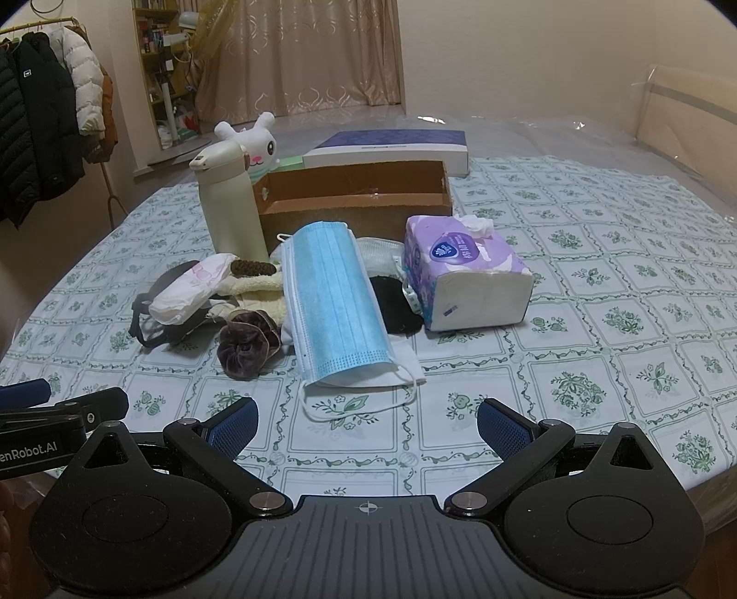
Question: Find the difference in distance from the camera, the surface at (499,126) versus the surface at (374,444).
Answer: The surface at (499,126) is farther by 81.5 cm.

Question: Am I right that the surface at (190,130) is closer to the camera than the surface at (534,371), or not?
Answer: No

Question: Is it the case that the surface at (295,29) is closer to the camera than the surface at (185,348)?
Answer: No

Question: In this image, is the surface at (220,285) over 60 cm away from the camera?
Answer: No

